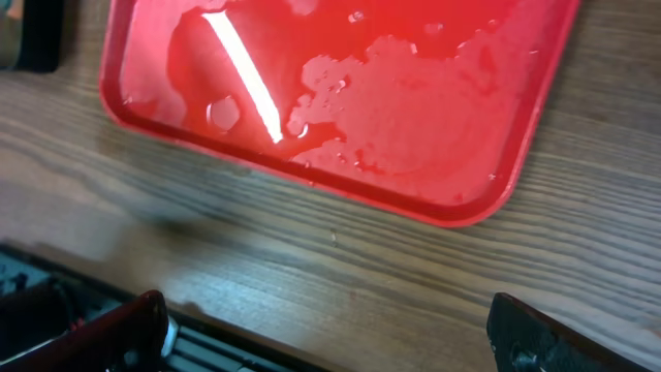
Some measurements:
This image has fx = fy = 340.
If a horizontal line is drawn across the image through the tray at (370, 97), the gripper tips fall below it.
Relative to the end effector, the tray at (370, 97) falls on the right.
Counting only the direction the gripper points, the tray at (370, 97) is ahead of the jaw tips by 0.220 metres.
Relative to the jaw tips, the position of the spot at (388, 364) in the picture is lower.
